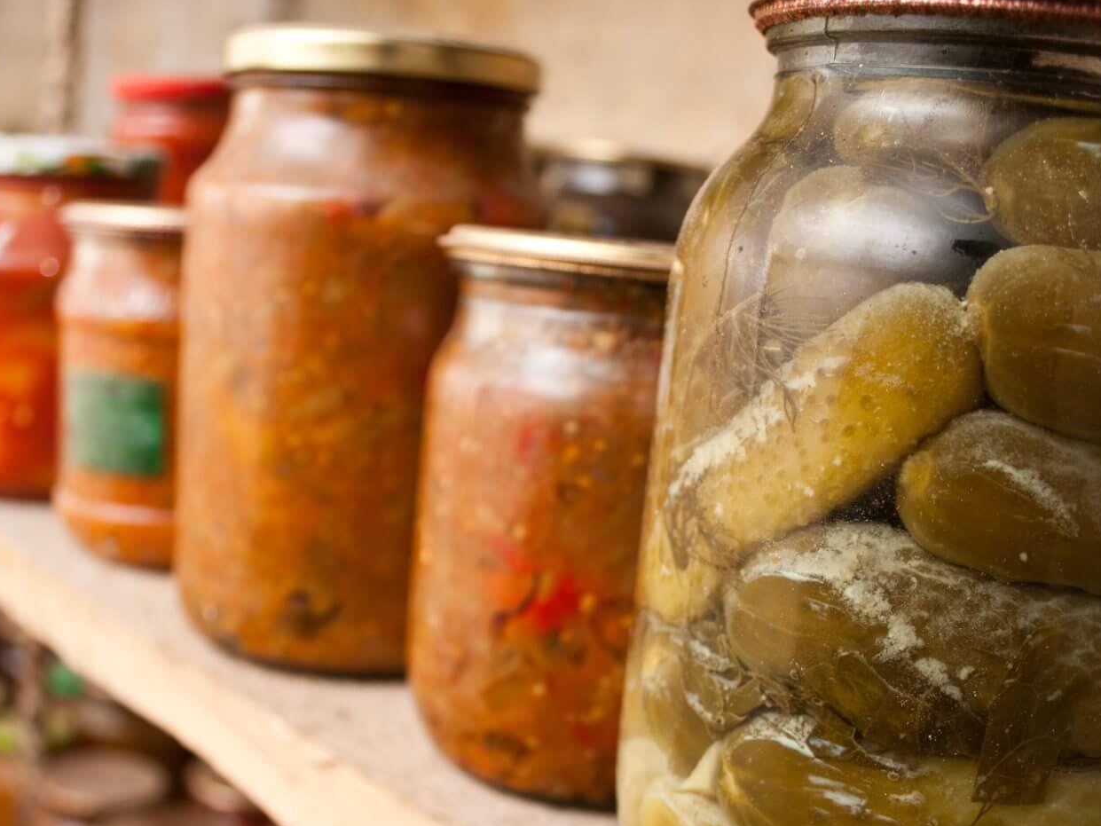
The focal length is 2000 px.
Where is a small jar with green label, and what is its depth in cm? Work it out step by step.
Pixel: (121, 377)
Edge pixels: (117, 559), (121, 203)
Size in the image = √((121 − 117)² + (559 − 203)²) = 356 px
Actual size ≈ 10.6 cm
Depth = focal length × actual size ÷ size in the image = 2000 × 10.6 ÷ 356 = 59.6 cm
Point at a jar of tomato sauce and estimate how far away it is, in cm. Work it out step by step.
Pixel: (327, 325)
Edge pixels: (263, 657), (382, 36)
Size in the image = √((382 − 263)² + (657 − 36)²) = 632 px
Actual size ≈ 15.3 cm
Depth = focal length × actual size ÷ size in the image = 2000 × 15.3 ÷ 632 = 48.4 cm
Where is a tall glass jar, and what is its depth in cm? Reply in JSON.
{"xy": [967, 503], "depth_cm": 30.9}
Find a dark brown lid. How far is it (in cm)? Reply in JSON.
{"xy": [1049, 7], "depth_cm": 30.3}
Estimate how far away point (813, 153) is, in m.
0.327
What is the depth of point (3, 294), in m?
0.671
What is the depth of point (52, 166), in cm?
67.5
